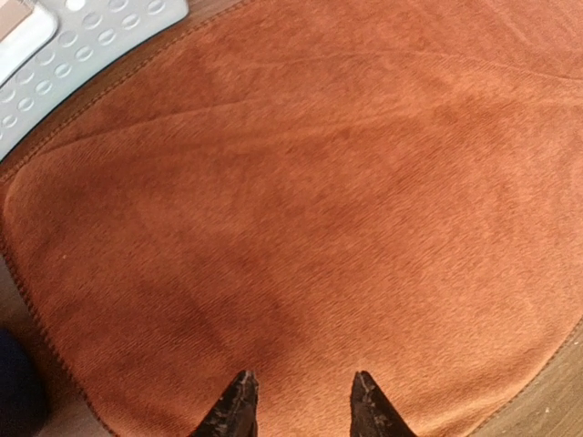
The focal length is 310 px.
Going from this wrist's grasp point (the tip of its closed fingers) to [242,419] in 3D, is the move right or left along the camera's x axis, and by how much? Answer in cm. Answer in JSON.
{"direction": "left", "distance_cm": 1.7}

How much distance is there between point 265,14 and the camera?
0.459 ft

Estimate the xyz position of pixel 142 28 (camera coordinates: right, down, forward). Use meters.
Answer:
(-0.082, -0.104, 0.122)

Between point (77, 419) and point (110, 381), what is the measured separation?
48 millimetres

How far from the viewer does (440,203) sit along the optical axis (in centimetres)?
13.6

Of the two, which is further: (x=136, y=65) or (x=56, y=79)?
(x=136, y=65)

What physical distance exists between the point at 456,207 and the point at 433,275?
0.035 metres

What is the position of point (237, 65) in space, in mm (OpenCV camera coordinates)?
(-31, -82, 138)

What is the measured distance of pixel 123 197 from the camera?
0.441 ft

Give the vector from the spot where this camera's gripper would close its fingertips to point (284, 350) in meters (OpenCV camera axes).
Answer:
(-0.008, 0.003, 0.039)

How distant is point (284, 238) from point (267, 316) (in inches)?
1.40

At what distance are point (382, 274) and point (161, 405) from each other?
0.426ft

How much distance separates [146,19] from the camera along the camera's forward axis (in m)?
0.118

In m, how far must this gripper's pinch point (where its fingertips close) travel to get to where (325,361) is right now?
0.041

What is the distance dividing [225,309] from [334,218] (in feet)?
0.209

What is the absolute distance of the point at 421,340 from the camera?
0.132 meters

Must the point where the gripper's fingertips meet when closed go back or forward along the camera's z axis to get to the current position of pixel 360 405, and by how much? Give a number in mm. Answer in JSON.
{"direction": "back", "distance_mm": 18}

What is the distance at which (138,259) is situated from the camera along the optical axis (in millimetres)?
133

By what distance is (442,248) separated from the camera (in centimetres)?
13.5

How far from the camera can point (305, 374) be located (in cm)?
13.1

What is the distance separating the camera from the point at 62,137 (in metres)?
0.136

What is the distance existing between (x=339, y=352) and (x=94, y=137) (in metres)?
0.168

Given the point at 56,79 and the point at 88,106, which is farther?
the point at 88,106

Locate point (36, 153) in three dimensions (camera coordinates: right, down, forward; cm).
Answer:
(-16.0, -4.5, 13.5)
